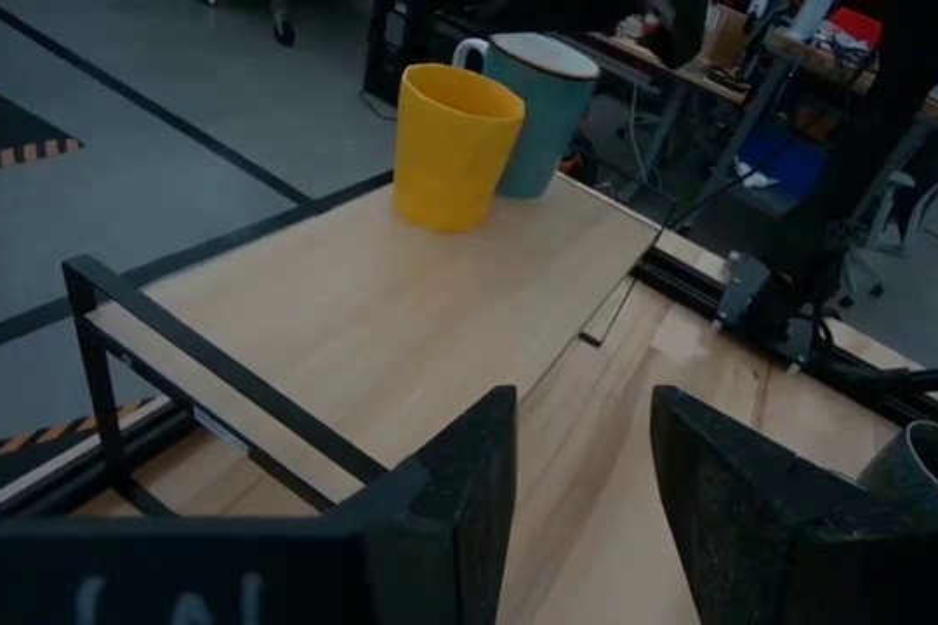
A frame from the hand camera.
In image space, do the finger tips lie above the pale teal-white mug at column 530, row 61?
no
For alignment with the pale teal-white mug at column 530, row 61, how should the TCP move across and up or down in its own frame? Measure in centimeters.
left 1.9 cm and up 9.3 cm
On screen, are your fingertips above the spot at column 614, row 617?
yes
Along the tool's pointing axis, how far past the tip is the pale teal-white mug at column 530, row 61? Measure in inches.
14.5 in
